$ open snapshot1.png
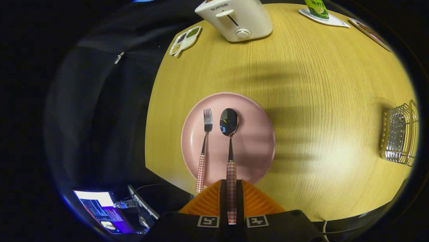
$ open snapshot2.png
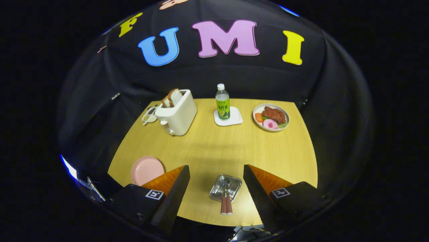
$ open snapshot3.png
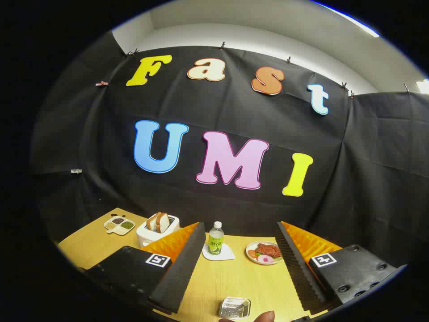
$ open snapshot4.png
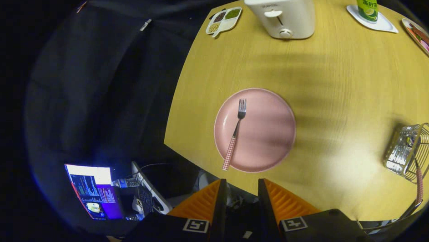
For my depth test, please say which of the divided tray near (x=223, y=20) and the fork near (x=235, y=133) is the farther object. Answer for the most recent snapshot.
the divided tray
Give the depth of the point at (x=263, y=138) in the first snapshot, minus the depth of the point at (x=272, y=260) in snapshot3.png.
-27.2 centimetres
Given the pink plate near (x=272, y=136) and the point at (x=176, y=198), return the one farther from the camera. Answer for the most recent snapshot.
the point at (x=176, y=198)
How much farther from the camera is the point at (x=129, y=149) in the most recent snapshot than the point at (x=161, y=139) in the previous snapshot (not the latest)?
15.6 centimetres
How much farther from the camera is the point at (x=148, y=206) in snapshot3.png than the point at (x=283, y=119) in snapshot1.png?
64.6 centimetres
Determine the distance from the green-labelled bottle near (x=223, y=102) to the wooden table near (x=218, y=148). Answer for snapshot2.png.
23.1 centimetres
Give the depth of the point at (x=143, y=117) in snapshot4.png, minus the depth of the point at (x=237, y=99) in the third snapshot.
16.8 centimetres
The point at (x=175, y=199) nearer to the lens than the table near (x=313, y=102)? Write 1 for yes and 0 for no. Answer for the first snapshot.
0
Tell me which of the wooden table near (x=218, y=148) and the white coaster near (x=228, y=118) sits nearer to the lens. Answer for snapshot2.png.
the wooden table
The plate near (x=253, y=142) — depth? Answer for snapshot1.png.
21.3 centimetres
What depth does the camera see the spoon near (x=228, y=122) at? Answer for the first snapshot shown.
22.8 centimetres
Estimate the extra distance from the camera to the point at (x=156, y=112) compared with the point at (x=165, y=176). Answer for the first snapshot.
8.6 centimetres
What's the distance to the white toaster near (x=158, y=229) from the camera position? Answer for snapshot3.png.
49.0 centimetres
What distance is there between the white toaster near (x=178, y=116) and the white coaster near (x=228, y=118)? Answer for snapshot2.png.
25.7 centimetres
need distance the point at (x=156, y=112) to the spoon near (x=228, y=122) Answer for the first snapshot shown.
35.5 centimetres
